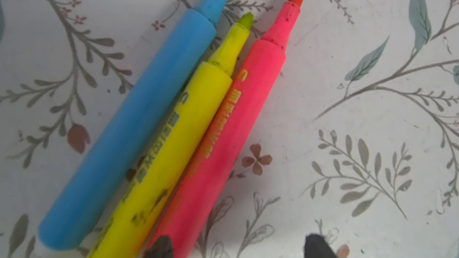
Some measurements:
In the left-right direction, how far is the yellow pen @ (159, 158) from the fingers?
1.1 inches left
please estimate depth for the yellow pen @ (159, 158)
approx. 4.1 inches
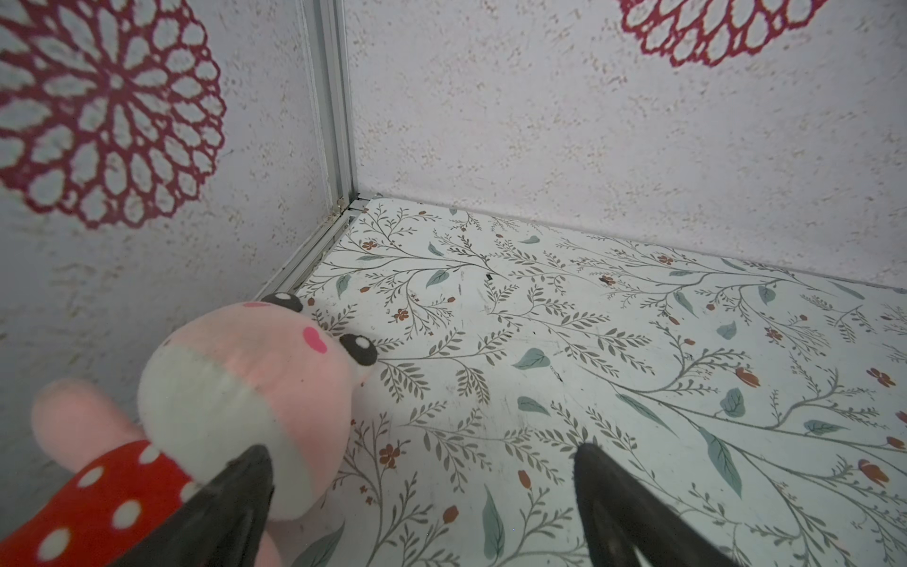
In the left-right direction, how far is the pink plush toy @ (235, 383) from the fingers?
3.3 inches left
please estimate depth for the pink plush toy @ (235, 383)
approx. 5.6 inches
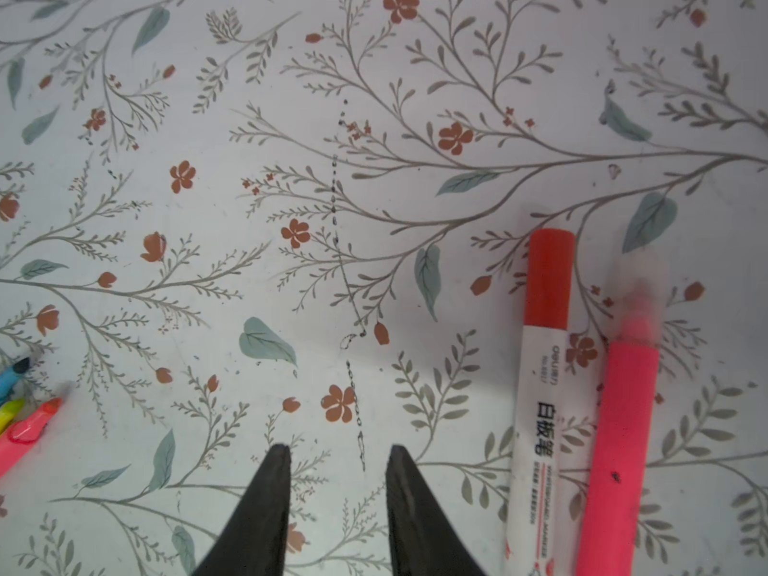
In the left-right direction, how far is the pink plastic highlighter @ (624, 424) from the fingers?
4.4 inches right
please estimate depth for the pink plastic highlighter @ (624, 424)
approx. 4.9 inches
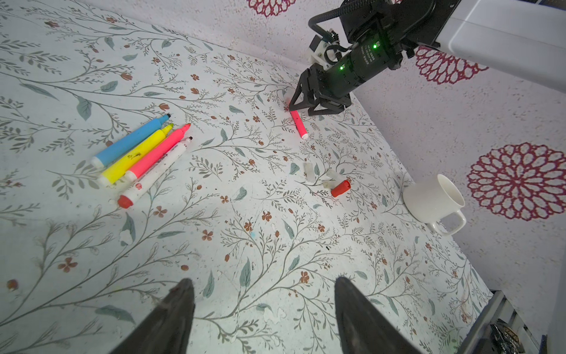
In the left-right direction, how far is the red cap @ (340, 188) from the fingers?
5.8 inches right
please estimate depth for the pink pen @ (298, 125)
approx. 18.2 inches
